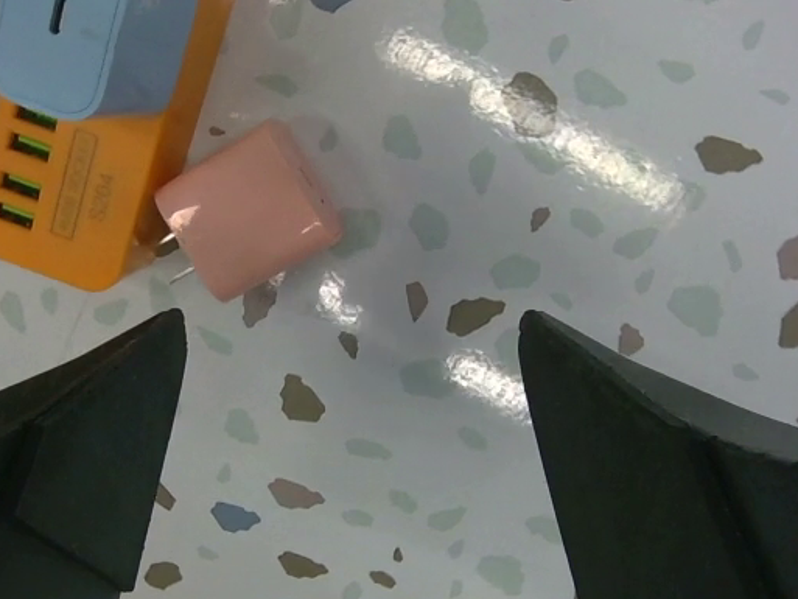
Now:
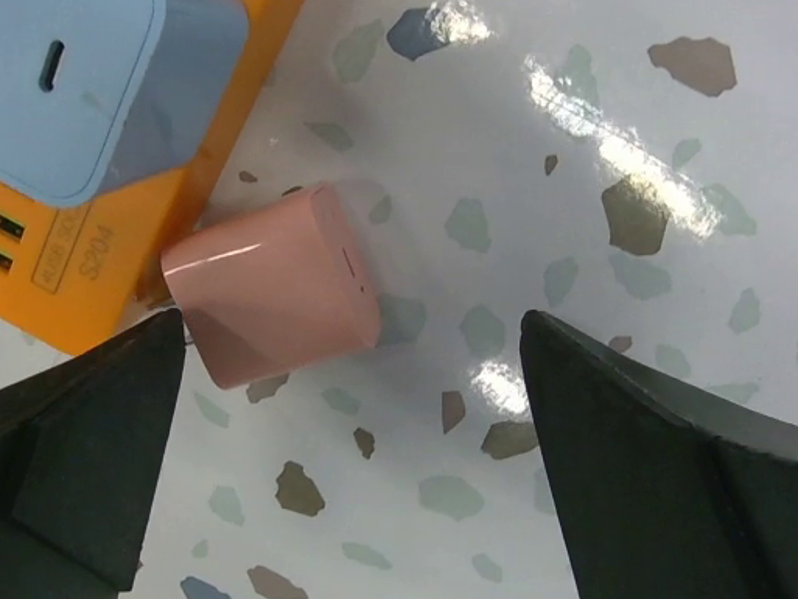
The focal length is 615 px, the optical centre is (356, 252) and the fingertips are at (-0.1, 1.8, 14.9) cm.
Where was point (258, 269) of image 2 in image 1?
[235, 193]
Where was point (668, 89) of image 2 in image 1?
[533, 0]
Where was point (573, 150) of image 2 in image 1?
[471, 61]
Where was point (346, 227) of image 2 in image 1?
[302, 155]
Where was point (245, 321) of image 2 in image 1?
[231, 239]
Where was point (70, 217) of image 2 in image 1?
[77, 170]
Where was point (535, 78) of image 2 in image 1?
[430, 10]
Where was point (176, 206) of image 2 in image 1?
[160, 155]
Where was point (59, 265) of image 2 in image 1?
[73, 213]
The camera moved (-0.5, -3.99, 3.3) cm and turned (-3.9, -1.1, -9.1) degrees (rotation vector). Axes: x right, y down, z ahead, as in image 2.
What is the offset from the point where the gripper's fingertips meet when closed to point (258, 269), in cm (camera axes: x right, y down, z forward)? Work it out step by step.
Match in image 1: (235, 193)
Lens distortion: small
Without the rotation = (235, 193) rotated by (3.9, 1.1, 9.1) degrees = (260, 133)
Parallax in y = 133 − 269 = -136 px
Pixels from centre = 133 − 252 = -119 px
Depth = (focal length × move down − pixels from centre × move ahead) ÷ parallax = (615 × (-3.99) − (-119) × 3.3) ÷ (-136) = (-2453.85 − (-392.7)) ÷ (-136) = -2061.15 ÷ (-136) = 15.2 cm
Right of the camera = (x − centre x) × depth ÷ focal length = (258 − 356) × 15.2 ÷ 615 = -2.4 cm
Down from the camera = (y − centre y) × depth ÷ focal length = (269 − 252) × 15.2 ÷ 615 = 0.4 cm
From the fingertips = (right, down, depth) − fingertips = (-2.4, 0.4, 15.2) − (-0.1, 1.8, 14.9) = (-2.3, -1.4, 0.3) cm
Is that point where the fingertips would close? maybe
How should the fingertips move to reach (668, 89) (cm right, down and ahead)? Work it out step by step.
Match in image 1: (533, 0)
Lens distortion: small
Without the rotation = (533, 0) rotated by (3.9, 1.1, 9.1) degrees = (594, -18)
Parallax in y = -18 − 89 = -107 px
Pixels from centre = -18 − 252 = -270 px
Depth = (focal length × move down − pixels from centre × move ahead) ÷ parallax = (615 × (-3.99) − (-270) × 3.3) ÷ (-107) = (-2453.85 − (-891)) ÷ (-107) = -1562.85 ÷ (-107) = 14.6 cm
Right of the camera = (x − centre x) × depth ÷ focal length = (668 − 356) × 14.6 ÷ 615 = 7.4 cm
Down from the camera = (y − centre y) × depth ÷ focal length = (89 − 252) × 14.6 ÷ 615 = -3.9 cm
From the fingertips = (right, down, depth) − fingertips = (7.4, -3.9, 14.6) − (-0.1, 1.8, 14.9) = (7.5, -5.7, -0.3) cm
Is that point where the fingertips would close? no
